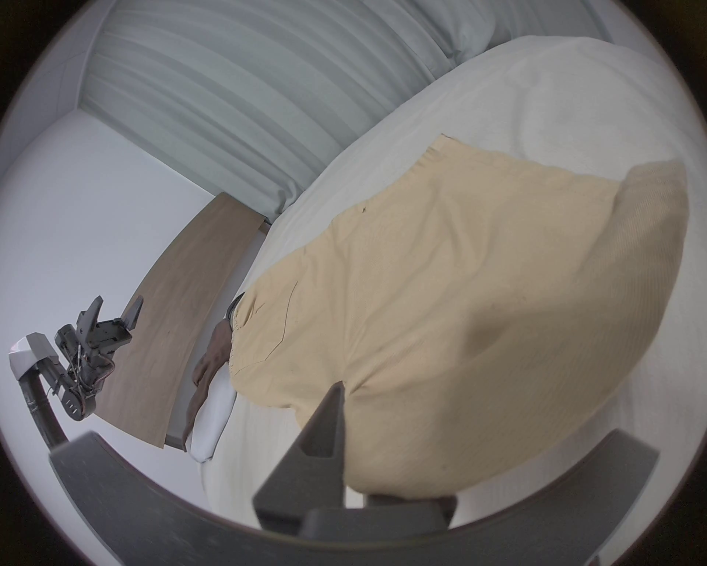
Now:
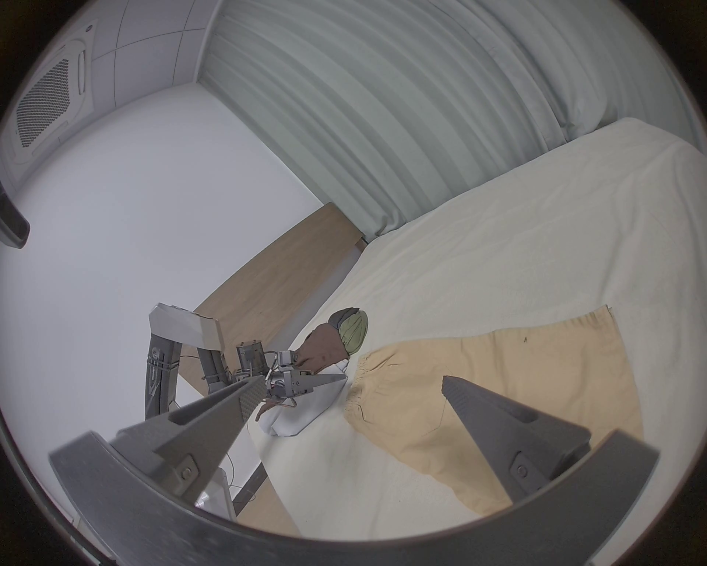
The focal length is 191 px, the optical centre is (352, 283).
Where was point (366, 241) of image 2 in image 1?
[269, 222]
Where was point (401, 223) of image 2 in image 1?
[300, 193]
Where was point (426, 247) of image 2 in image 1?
[313, 201]
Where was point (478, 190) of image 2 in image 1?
[366, 134]
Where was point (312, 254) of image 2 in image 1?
[211, 252]
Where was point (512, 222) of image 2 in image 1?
[391, 139]
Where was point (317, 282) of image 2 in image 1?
[223, 280]
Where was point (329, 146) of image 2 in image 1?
[206, 132]
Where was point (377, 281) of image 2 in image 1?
[272, 255]
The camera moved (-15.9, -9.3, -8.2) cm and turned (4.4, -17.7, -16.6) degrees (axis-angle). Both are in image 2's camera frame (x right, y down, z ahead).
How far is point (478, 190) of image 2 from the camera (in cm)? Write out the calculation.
In image 1: (366, 134)
Lens distortion: too large to triangulate
Depth: about 83.8 cm
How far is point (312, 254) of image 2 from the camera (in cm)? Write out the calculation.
In image 1: (211, 252)
Lens distortion: too large to triangulate
Depth: about 125.3 cm
